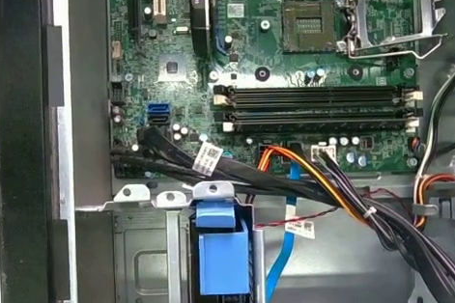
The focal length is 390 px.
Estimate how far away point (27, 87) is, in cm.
14.3
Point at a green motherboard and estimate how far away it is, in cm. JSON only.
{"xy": [276, 21], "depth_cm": 30.3}
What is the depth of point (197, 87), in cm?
30.0
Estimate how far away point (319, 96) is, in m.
0.30
